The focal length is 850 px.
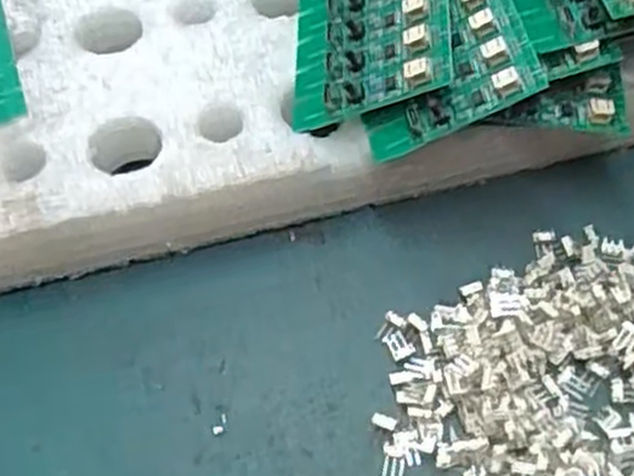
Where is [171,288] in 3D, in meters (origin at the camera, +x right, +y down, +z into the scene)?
(-0.052, 0.018, 0.308)

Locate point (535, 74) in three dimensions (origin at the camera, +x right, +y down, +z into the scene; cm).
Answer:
(7.1, -5.3, 27.5)

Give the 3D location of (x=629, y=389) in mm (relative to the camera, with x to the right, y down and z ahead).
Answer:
(102, 49, 275)

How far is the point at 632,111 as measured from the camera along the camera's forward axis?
309 millimetres

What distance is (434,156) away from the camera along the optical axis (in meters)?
0.301

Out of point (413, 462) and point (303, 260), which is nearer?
point (413, 462)

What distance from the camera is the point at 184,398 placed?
0.285 m

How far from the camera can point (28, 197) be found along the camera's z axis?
0.293 m

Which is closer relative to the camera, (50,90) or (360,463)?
(360,463)

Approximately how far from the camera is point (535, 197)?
1.066 ft

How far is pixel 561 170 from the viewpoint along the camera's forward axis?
329 mm

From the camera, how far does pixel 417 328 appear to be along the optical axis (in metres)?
0.291

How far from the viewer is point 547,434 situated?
10.48 inches

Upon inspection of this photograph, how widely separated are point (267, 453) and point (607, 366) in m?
0.114

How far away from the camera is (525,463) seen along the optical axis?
26.1 cm

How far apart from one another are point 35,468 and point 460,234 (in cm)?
16.6

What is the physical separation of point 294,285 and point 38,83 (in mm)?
123

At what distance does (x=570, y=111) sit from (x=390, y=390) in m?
0.114

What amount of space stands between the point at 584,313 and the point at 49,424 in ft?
0.591

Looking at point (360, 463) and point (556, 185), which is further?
point (556, 185)

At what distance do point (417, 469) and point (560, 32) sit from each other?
0.153 meters
